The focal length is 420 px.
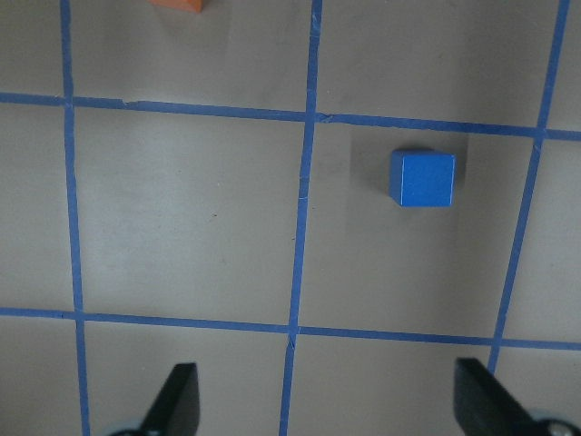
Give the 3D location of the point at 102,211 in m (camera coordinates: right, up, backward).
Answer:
(-0.205, 0.007, -0.456)

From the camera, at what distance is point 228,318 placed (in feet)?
1.592

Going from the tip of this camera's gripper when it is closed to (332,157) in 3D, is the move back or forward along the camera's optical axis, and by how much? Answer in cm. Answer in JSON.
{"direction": "forward", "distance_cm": 28.1}

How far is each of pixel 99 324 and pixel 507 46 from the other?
20.85 inches

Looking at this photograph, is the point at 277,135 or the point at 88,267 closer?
the point at 277,135

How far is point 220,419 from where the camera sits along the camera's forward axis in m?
0.517

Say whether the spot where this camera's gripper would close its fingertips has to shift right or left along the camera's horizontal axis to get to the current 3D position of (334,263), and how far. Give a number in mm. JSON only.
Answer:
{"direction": "right", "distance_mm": 35}

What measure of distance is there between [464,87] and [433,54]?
46 mm

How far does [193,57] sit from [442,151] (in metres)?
0.270

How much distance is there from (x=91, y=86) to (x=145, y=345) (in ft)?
0.957

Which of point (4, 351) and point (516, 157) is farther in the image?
point (4, 351)

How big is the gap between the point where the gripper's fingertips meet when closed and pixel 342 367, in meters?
0.363

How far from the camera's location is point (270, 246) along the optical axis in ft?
1.524

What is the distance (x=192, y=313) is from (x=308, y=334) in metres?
0.136

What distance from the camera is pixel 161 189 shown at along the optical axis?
450 mm

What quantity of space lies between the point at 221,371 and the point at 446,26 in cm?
44.6

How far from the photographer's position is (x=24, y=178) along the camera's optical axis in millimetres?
447

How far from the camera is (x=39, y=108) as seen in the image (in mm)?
430

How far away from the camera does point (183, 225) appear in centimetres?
45.9

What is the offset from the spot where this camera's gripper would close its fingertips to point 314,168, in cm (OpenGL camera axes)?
(1.2, 11.0, -28.4)

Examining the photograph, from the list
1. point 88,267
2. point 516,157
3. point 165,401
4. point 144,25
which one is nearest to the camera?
point 165,401

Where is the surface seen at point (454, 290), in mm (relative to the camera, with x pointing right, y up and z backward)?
(183, -81, -476)

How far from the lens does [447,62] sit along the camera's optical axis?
0.419m

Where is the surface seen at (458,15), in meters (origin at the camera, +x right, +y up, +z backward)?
(0.162, 0.196, -0.409)

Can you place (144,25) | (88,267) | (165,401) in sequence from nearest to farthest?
(165,401) → (144,25) → (88,267)

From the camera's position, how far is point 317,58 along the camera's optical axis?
418mm

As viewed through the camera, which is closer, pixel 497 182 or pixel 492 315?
pixel 497 182
